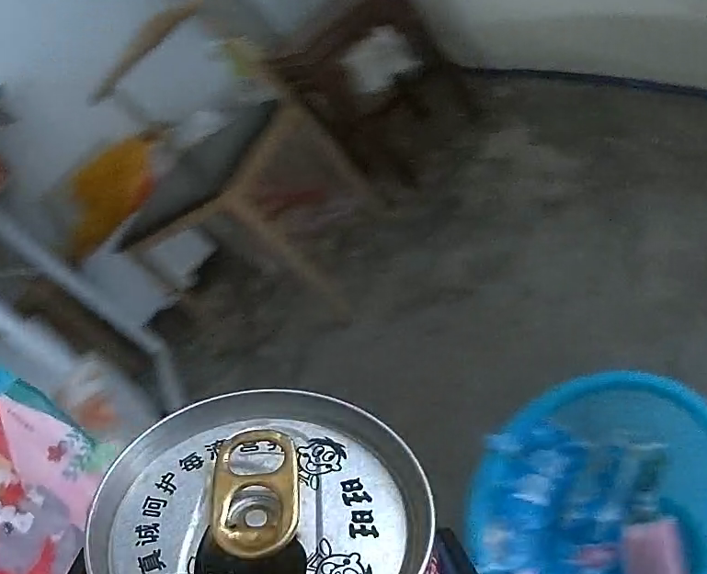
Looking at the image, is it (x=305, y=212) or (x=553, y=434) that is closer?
(x=553, y=434)

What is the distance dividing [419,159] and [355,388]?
686mm

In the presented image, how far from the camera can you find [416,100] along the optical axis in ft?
5.043

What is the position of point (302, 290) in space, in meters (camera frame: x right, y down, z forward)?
(-0.119, 0.008, 1.342)

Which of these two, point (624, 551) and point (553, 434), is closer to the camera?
point (624, 551)

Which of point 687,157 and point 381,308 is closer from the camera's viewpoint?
point 687,157

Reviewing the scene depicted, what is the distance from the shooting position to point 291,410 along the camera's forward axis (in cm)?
10.1

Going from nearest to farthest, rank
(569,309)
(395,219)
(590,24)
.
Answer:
(569,309) → (590,24) → (395,219)

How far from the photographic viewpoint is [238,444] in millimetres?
93

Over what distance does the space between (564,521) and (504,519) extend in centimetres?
5.7

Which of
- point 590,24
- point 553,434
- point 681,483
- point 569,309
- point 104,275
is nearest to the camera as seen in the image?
point 681,483

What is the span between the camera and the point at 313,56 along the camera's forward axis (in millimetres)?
1130

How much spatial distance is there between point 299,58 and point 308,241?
1.685 ft

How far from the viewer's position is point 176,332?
1.635 metres

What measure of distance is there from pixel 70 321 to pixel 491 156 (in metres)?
1.256

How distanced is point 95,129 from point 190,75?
41.4cm

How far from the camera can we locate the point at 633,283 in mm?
785

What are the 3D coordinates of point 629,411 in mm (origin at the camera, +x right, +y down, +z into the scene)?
(253, 100, 463)

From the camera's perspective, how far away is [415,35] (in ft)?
4.039

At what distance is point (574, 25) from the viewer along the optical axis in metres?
1.099

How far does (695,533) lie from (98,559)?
0.465 metres

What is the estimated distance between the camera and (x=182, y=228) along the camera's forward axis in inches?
40.53

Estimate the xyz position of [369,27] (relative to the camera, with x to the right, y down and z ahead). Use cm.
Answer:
(5.0, -58.2, 116.9)
